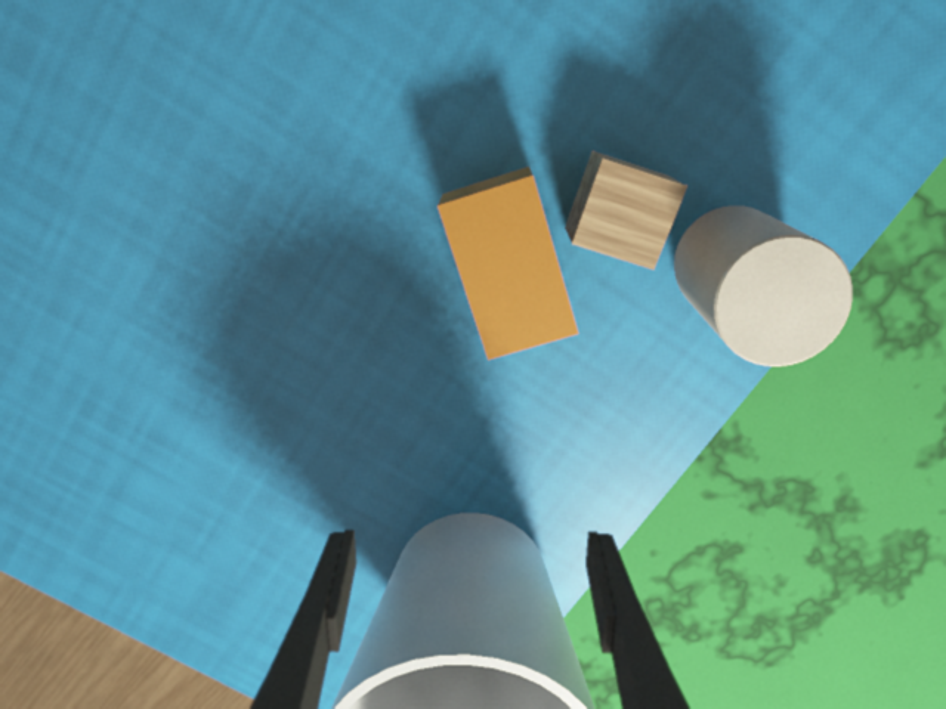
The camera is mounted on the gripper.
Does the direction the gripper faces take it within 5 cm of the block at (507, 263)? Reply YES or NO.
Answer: YES
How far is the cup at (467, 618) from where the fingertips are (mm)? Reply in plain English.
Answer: Distance from the claw tips to the cup at (467, 618) is estimated at 76 mm.
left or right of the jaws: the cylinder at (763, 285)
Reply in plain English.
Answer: In the photo, the cylinder at (763, 285) is found to the right of the gripper.
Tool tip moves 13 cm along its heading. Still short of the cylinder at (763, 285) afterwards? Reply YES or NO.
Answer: NO
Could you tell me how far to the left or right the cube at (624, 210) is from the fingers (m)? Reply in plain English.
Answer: The off-center distance of the cube at (624, 210) from the gripper centerline is 0.045 m to the right.
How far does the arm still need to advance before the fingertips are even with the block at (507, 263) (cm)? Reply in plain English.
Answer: To be level with the block at (507, 263), the gripper must still advance 10.3 cm.
